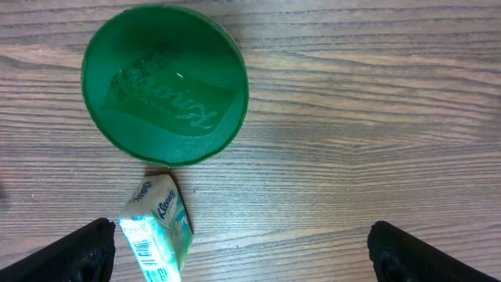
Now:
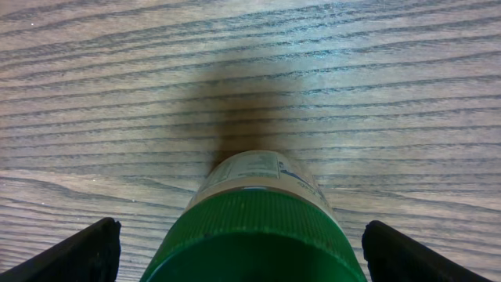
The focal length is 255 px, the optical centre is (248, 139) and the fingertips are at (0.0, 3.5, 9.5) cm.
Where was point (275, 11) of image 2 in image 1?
out of view
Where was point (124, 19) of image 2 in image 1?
out of view
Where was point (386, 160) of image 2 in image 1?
[291, 24]
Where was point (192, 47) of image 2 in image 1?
out of view
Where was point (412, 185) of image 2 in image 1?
[311, 45]
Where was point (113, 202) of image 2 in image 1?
[64, 71]
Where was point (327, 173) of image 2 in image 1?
[245, 36]
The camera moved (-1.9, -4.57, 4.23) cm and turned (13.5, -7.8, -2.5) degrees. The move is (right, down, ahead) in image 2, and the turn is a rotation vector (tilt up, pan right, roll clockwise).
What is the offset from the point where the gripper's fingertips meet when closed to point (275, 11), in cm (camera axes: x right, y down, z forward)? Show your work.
Match in image 1: out of view, so can't triangulate
Depth ≈ 12.7 cm
Right of the camera = (x - centre x) × depth / focal length = (275 - 248) × 12.7 / 255 = 1.3 cm
Down from the camera = (y - centre y) × depth / focal length = (11 - 139) × 12.7 / 255 = -6.4 cm
From the fingertips = (right, down, depth) - fingertips = (1.3, -6.4, 12.7) - (0.0, 3.5, 9.5) = (1.3, -9.9, 3.2) cm
Between the fingers? no
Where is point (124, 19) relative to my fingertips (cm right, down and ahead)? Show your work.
Match in image 1: out of view, so can't triangulate
Depth ≈ 13.3 cm
Right of the camera = (x - centre x) × depth / focal length = (124 - 248) × 13.3 / 255 = -6.5 cm
Down from the camera = (y - centre y) × depth / focal length = (19 - 139) × 13.3 / 255 = -6.3 cm
From the fingertips = (right, down, depth) - fingertips = (-6.5, -6.3, 13.3) - (0.0, 3.5, 9.5) = (-6.5, -9.8, 3.8) cm
Between the fingers? no
